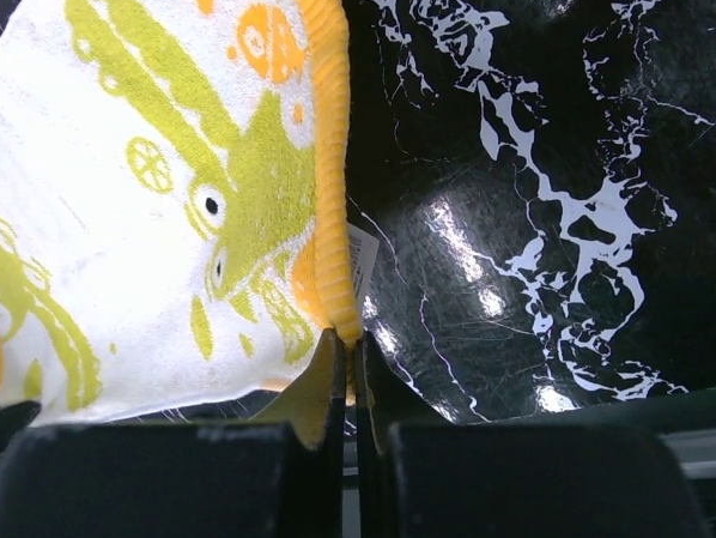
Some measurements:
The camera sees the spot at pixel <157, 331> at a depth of 12.8 in.
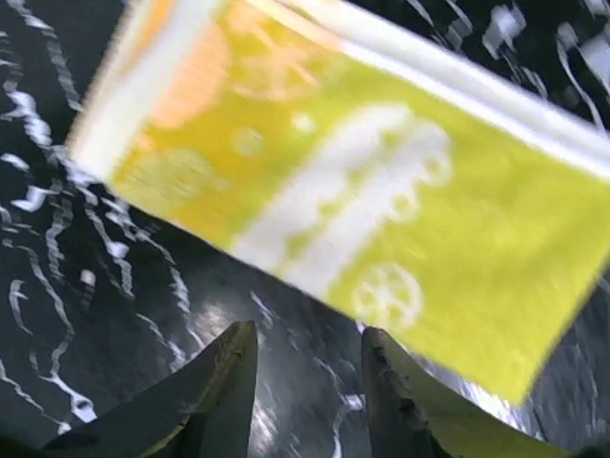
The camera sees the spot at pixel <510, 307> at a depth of 10.2 in.
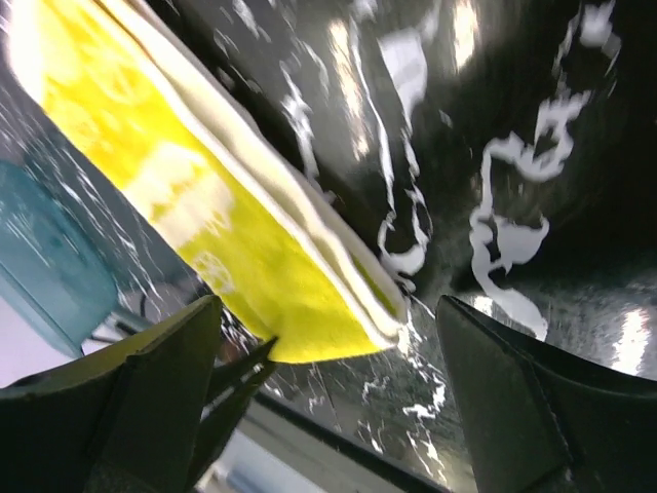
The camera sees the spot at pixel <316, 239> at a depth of 6.3 in.
